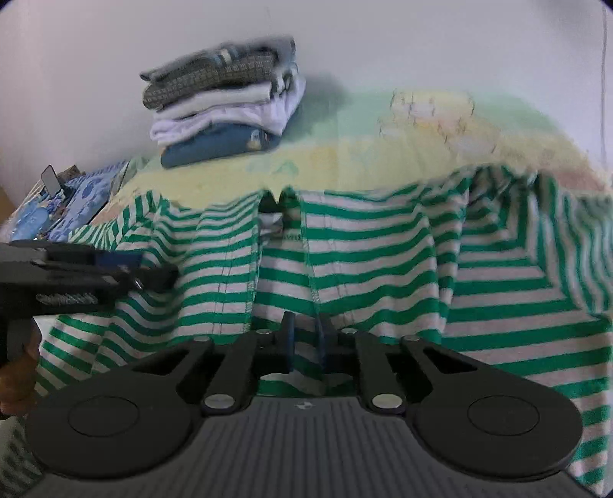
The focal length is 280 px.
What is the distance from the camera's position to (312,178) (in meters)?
0.309

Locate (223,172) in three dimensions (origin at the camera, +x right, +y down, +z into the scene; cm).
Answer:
(-11.4, -10.5, 37.3)

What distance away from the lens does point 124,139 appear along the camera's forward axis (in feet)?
2.227

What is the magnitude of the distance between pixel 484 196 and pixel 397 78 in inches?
15.86

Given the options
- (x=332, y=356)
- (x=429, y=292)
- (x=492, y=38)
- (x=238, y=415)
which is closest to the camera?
(x=238, y=415)

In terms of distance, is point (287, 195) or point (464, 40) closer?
point (287, 195)

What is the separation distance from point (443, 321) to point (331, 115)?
15.79 inches

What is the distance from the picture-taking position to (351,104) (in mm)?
462

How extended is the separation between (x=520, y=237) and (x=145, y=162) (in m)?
0.775

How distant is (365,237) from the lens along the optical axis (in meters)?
0.198

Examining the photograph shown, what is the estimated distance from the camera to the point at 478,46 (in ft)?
1.215

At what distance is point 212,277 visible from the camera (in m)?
0.179

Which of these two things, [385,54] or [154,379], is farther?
[385,54]

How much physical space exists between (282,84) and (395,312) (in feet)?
1.243

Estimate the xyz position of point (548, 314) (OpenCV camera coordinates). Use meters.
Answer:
(0.151, 0.040, 0.128)

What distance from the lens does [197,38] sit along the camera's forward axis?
461 millimetres

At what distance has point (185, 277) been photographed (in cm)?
18.9

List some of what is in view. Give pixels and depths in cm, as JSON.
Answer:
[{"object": "blue patterned pillow", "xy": [91, 196], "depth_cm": 53.4}]
